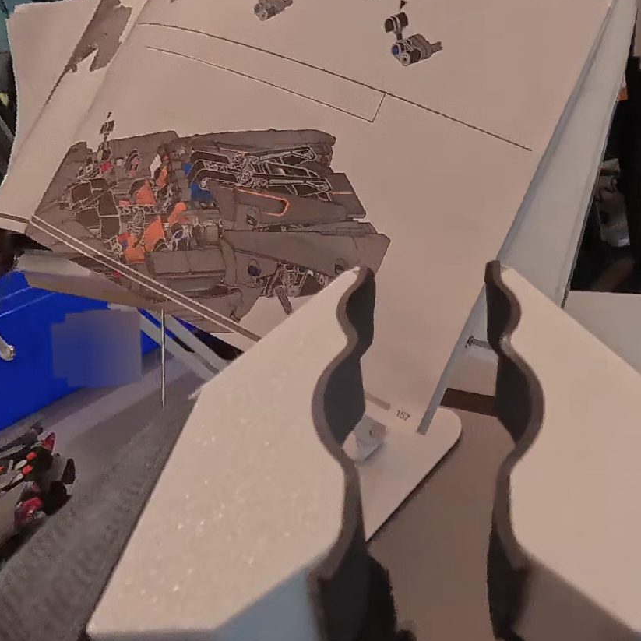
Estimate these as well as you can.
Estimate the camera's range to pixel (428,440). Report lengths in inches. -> 15.8 in
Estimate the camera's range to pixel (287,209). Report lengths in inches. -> 9.4 in
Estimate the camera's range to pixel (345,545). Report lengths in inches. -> 2.8 in
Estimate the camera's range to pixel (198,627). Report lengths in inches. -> 2.6 in
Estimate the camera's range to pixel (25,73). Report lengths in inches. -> 20.8 in
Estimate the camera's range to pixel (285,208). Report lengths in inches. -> 9.4 in
